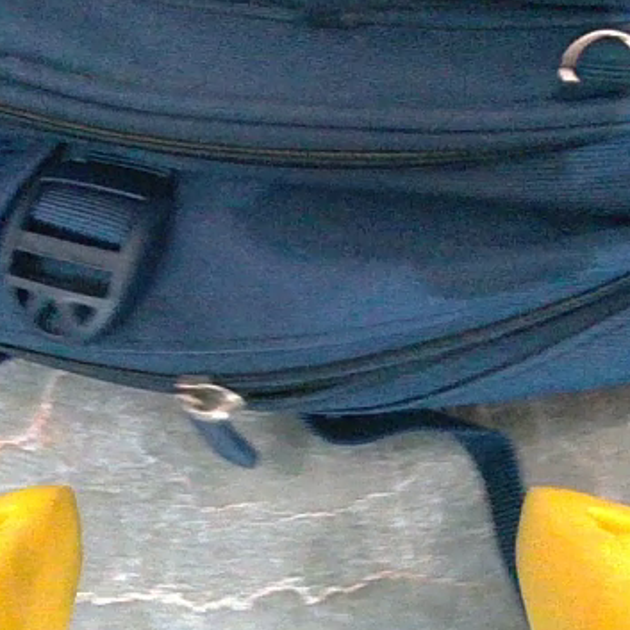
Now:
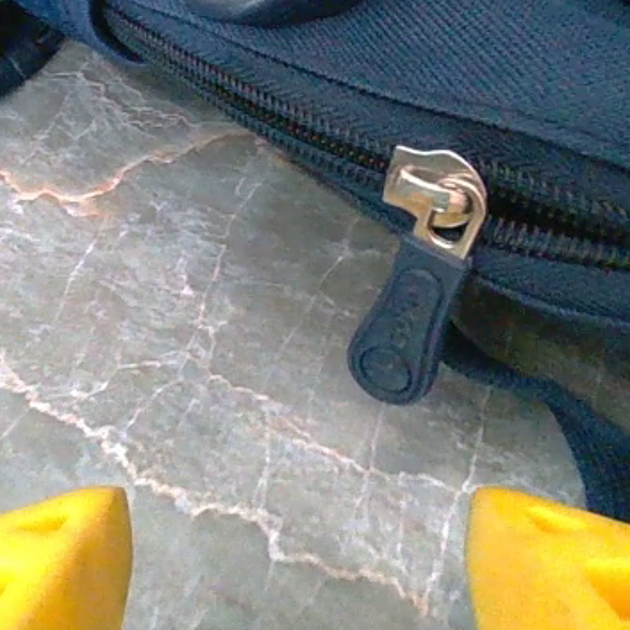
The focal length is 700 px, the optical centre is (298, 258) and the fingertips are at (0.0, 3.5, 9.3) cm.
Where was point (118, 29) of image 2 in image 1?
[3, 353]
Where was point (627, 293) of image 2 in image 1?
[422, 380]
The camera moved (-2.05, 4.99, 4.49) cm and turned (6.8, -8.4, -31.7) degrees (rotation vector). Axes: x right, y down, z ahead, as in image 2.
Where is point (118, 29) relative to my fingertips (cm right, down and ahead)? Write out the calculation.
In image 1: (3, 353)
Lens distortion: small
Without the rotation = (3, 353) rotated by (-6.8, 8.4, 31.7) degrees = (84, 291)
Shift in y = 291 - 29 = 262 px
Pixels from centre = 291 - 258 = 33 px
Depth = (focal length × move down - pixels from centre × move ahead) / shift = (700 × 4.99 - 33 × 4.49) / 262 = (3493 - 148.17) / 262 = 3344.83 / 262 = 12.8 cm
Right of the camera = (x - centre x) × depth / focal length = (118 - 298) × 12.8 / 700 = -3.3 cm
Down from the camera = (y - centre y) × depth / focal length = (29 - 258) × 12.8 / 700 = -4.2 cm
Offset = (right, down, depth) - fingertips = (-3.3, -4.2, 12.8) - (0.0, 3.5, 9.3) = (-3.3, -7.7, 3.5) cm
Would closing now pinch that exact spot? no
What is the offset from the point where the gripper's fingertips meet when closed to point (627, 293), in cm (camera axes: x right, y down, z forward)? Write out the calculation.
In image 1: (422, 380)
Lens distortion: small
Without the rotation = (422, 380) rotated by (-6.8, 8.4, 31.7) degrees = (419, 548)
Shift in y = 548 - 293 = 255 px
Pixels from centre = 548 - 258 = 290 px
Depth = (focal length × move down - pixels from centre × move ahead) / shift = (700 × 4.99 - 290 × 4.49) / 255 = (3493 - 1302.1) / 255 = 2190.9 / 255 = 8.6 cm
Right of the camera = (x - centre x) × depth / focal length = (627 - 298) × 8.6 / 700 = 4.0 cm
Down from the camera = (y - centre y) × depth / focal length = (293 - 258) × 8.6 / 700 = 0.4 cm
Offset = (right, down, depth) - fingertips = (4.0, 0.4, 8.6) - (0.0, 3.5, 9.3) = (4.0, -3.1, -0.7) cm
Would closing now pinch that exact spot? no
